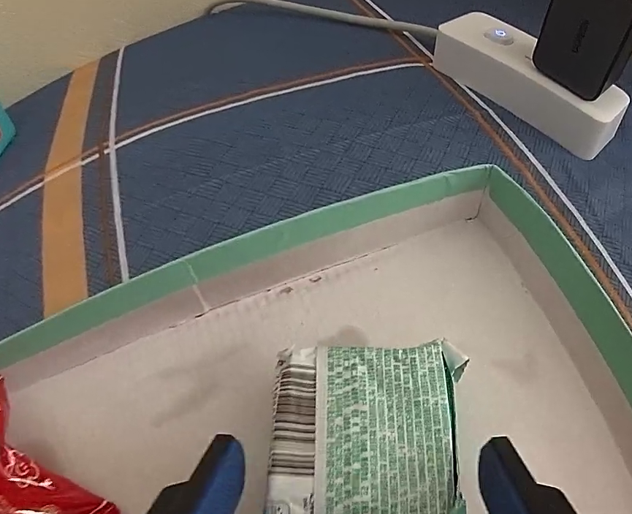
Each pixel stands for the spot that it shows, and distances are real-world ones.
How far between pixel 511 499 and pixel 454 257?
0.111m

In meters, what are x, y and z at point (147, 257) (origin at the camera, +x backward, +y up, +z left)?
(-0.191, 0.001, 0.075)

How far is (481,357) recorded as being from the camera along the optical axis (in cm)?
15.1

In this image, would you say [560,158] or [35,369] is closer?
[35,369]

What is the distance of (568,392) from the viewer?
5.46 inches

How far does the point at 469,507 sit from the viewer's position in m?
0.121

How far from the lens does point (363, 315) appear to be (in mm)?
166

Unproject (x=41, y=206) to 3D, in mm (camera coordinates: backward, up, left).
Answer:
(-221, 34, 156)

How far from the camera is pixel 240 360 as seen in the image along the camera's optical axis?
6.31 inches

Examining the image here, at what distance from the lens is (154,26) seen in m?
0.335

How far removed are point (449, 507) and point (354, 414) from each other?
37 mm

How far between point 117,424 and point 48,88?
313 millimetres

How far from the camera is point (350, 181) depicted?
20.4 cm

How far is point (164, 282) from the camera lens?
0.156m

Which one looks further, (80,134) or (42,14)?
(42,14)

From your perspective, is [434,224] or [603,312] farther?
[434,224]

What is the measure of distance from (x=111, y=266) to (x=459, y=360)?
15.3 centimetres

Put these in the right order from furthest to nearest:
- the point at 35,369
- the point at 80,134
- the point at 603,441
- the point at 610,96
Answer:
the point at 80,134 > the point at 610,96 > the point at 35,369 > the point at 603,441

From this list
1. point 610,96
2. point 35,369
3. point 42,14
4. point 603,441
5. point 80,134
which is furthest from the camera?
point 42,14

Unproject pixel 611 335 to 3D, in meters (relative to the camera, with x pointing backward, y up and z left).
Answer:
(-0.128, -0.024, -0.100)

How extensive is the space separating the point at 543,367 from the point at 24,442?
0.210m

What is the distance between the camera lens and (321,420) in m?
0.117

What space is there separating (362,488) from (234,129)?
0.190 metres
